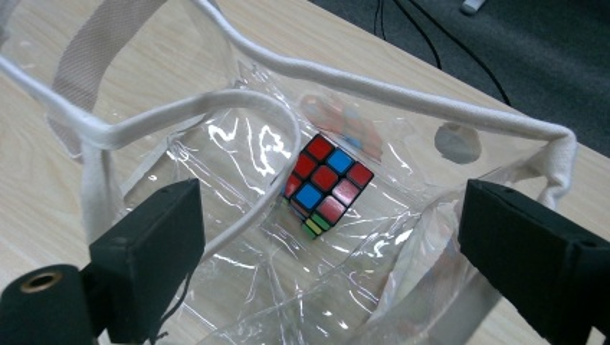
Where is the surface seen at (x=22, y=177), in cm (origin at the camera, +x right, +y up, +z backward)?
(-25.8, -0.5, -28.4)

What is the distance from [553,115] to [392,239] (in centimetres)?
127.6

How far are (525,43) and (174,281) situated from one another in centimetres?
170.0

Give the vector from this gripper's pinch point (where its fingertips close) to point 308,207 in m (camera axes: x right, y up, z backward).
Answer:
(-0.006, -0.020, -0.117)

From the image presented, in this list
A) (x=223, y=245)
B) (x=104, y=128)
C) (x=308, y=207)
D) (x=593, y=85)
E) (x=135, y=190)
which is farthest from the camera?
(x=593, y=85)

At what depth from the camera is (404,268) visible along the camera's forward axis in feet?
0.891

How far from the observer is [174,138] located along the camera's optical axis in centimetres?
31.1

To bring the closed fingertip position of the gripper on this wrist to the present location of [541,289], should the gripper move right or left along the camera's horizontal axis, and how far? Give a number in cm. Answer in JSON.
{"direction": "right", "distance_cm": 4.2}

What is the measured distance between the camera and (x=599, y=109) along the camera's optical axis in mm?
1205

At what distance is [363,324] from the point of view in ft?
0.818

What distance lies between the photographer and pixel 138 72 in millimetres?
344

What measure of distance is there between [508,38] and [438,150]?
54.10 inches

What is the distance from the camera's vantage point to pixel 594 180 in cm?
32.6

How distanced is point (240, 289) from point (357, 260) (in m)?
0.101

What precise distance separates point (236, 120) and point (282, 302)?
0.184 meters

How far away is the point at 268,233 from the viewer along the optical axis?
27.6 centimetres

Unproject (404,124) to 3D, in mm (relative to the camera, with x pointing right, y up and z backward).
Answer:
(109, 52, -339)

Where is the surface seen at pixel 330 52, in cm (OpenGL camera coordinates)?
(3.1, 14.5, -37.8)

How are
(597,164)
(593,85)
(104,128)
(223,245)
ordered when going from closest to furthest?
1. (104,128)
2. (223,245)
3. (597,164)
4. (593,85)

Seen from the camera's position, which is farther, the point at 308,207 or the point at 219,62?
the point at 219,62

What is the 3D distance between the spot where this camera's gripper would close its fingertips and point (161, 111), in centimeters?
7.5

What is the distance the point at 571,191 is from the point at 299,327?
30.4 centimetres

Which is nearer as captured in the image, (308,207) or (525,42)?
(308,207)

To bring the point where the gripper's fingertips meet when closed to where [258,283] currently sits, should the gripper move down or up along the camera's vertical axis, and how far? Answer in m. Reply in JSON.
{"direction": "down", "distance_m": 0.086}

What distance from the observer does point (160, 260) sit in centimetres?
6.8

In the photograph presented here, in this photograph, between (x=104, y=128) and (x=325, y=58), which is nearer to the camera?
(x=104, y=128)

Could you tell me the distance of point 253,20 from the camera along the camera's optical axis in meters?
0.392
